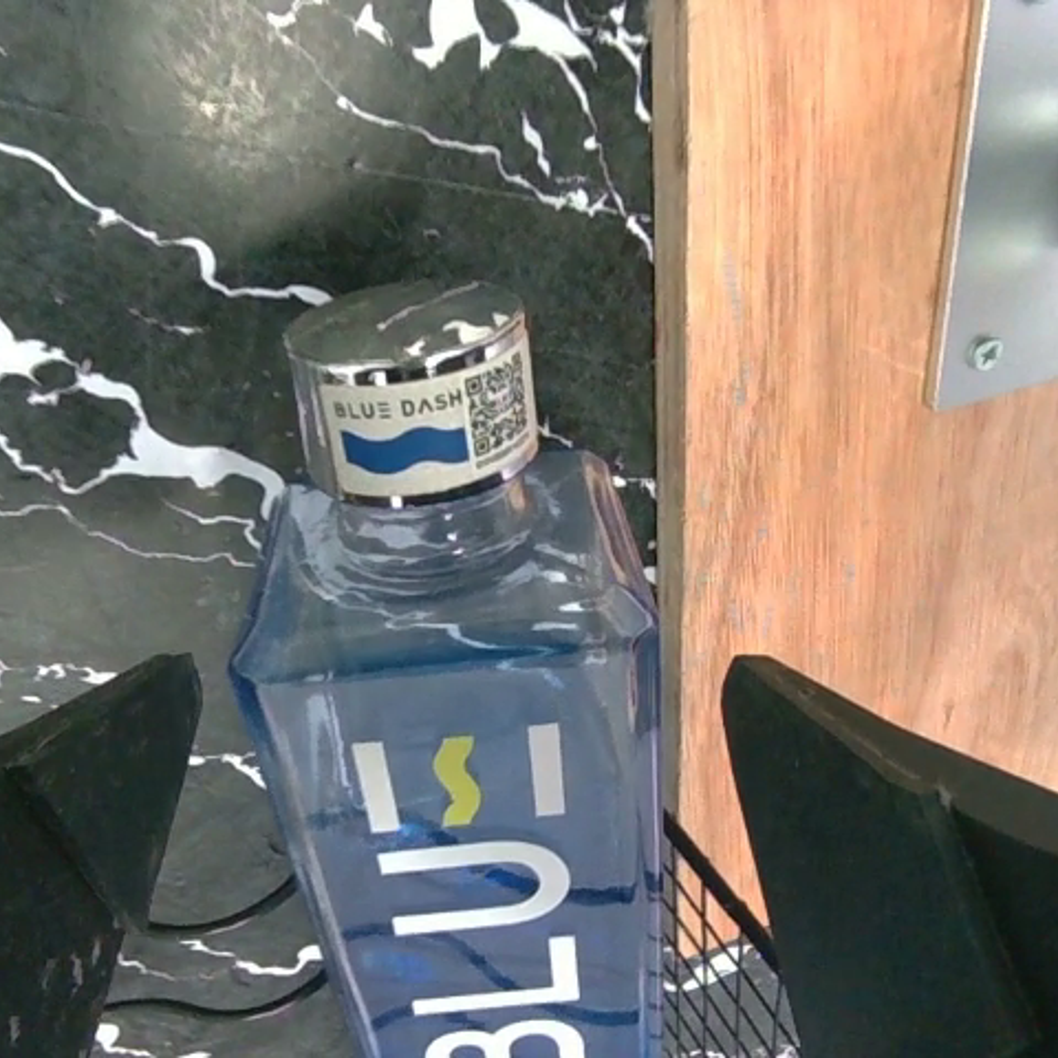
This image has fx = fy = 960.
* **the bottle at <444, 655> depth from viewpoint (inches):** 5.0
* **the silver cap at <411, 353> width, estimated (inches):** 1.2
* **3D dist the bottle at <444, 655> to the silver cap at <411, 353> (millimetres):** 40
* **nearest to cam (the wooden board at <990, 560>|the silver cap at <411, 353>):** silver cap
